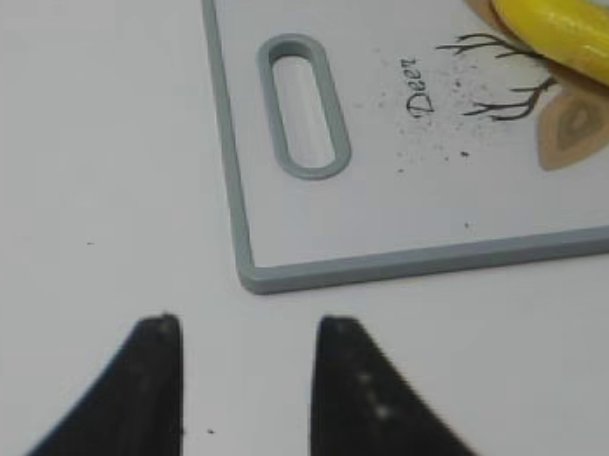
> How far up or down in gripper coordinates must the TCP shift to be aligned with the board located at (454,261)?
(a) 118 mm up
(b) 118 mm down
b
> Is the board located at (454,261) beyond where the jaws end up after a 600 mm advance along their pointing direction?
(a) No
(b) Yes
a
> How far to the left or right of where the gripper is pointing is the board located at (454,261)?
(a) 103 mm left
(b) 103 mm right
b
